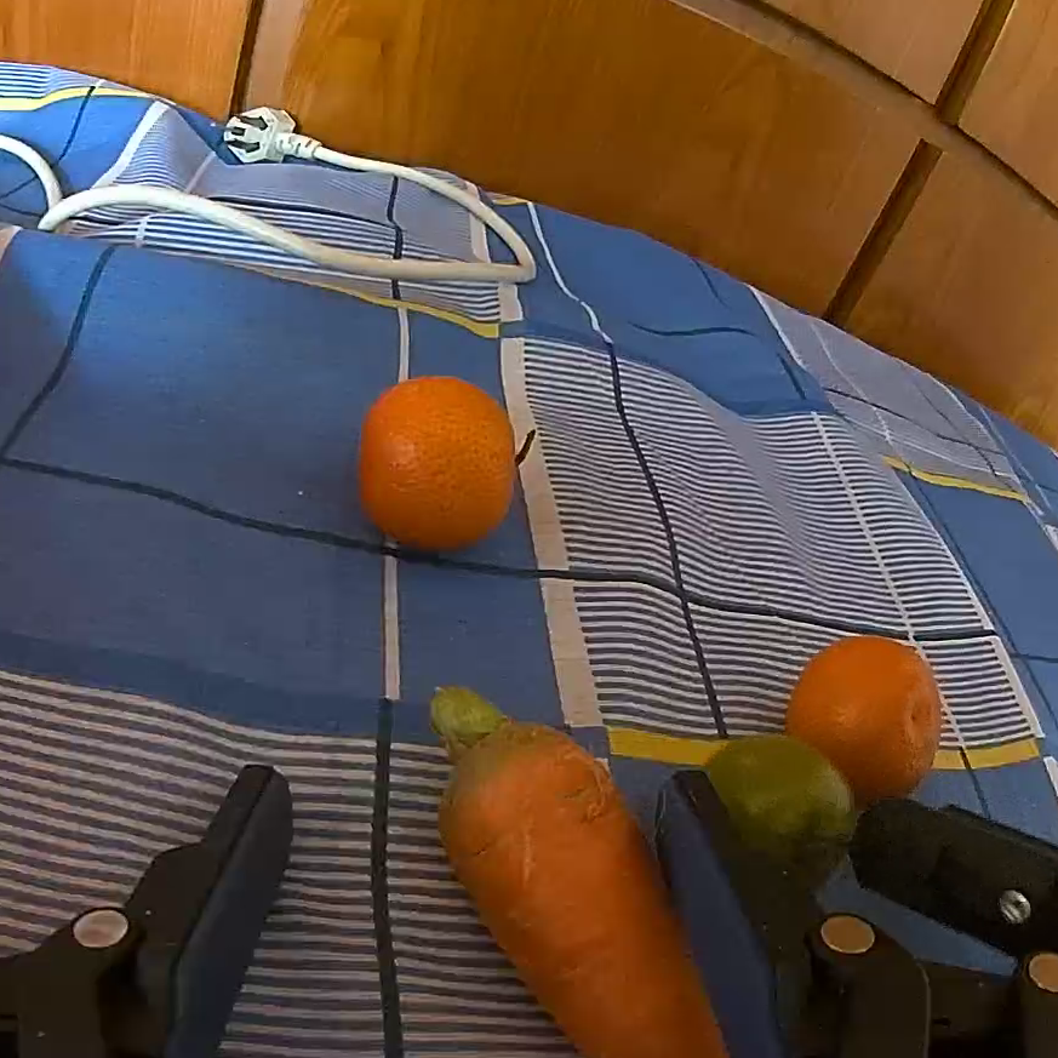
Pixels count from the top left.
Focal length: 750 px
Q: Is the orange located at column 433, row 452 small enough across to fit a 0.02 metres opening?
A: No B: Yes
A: A: No
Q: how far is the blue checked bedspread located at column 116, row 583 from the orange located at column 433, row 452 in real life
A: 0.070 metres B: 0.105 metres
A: A: 0.070 metres
